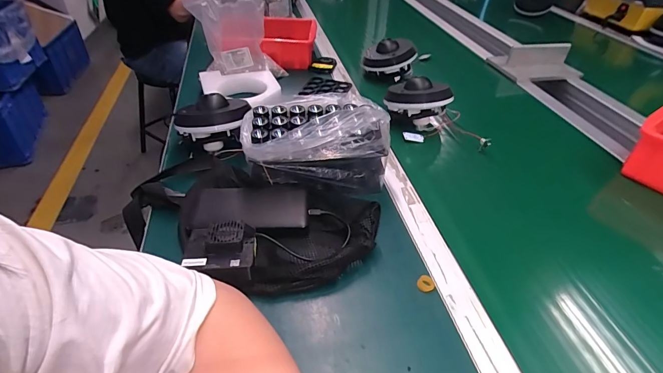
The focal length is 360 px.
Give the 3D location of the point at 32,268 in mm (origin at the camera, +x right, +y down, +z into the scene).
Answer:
(-177, 49, 216)

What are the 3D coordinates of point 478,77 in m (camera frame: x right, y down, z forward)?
(0.402, -0.297, 0.997)

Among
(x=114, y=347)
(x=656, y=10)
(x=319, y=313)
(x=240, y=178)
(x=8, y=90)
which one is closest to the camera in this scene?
(x=114, y=347)

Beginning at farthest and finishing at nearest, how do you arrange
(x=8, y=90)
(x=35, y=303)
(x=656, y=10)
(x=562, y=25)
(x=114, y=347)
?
1. (x=8, y=90)
2. (x=562, y=25)
3. (x=656, y=10)
4. (x=114, y=347)
5. (x=35, y=303)

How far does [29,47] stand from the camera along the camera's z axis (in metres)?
1.704

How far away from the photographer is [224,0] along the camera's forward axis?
0.711 meters

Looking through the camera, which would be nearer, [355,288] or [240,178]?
[355,288]

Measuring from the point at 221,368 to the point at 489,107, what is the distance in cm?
96.1

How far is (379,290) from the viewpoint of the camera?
0.435m

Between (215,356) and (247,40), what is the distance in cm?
71.3

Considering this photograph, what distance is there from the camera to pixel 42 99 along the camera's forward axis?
6.402 feet

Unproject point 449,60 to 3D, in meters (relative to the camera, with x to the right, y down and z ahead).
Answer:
(0.338, -0.360, 1.041)

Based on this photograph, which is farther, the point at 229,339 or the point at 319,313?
the point at 319,313

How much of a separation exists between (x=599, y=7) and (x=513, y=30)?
279 millimetres

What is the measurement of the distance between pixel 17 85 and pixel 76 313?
6.574 feet

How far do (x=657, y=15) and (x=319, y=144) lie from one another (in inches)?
54.57

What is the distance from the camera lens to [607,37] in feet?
4.220

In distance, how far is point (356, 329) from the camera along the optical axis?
0.394 meters

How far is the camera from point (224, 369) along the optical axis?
28.1cm

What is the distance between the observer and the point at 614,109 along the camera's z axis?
889mm

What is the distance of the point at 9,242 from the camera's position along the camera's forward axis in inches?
8.46

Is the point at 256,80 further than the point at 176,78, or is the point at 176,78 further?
the point at 176,78

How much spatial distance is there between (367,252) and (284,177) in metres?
0.162
